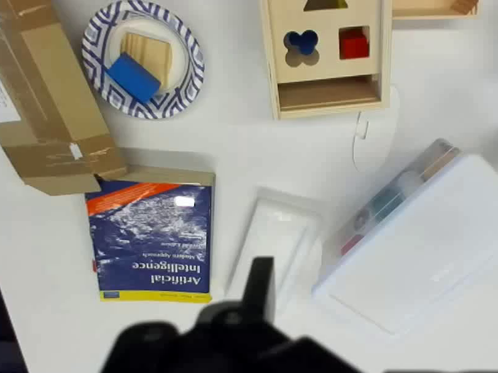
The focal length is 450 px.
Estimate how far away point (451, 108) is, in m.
0.689
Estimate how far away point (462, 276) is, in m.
0.665
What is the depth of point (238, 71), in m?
0.639
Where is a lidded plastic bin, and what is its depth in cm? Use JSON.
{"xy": [428, 245], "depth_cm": 63.4}
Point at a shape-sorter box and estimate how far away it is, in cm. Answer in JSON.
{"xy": [343, 71], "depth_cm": 51.7}
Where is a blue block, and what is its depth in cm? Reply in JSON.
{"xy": [134, 76], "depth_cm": 59.6}
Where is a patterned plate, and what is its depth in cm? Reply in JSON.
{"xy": [194, 61], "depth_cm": 59.6}
